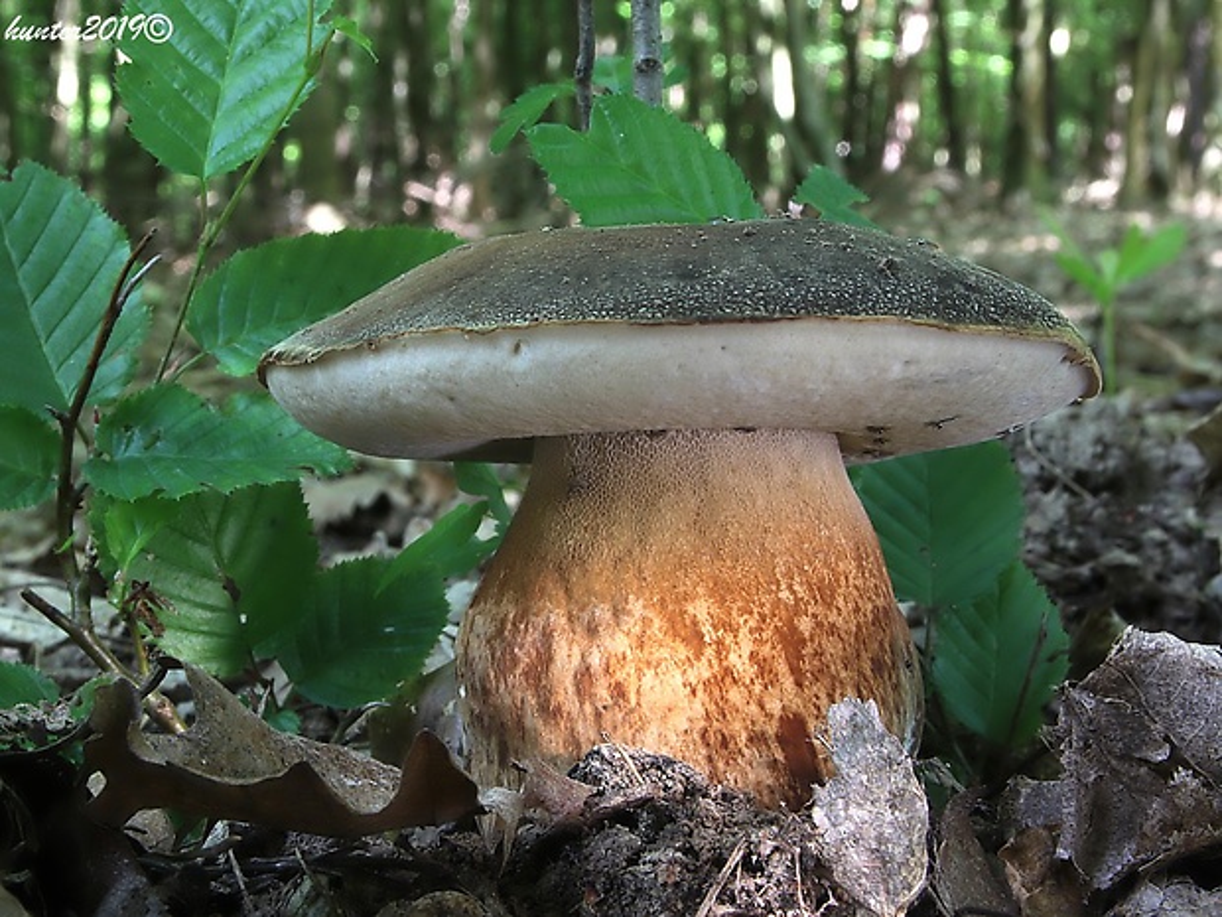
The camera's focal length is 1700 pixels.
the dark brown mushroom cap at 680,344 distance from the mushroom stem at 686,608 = 5.5 cm.
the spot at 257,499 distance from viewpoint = 30.2 cm.
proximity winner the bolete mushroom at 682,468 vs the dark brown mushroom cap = The dark brown mushroom cap.
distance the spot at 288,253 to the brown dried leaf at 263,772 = 10.1 cm.
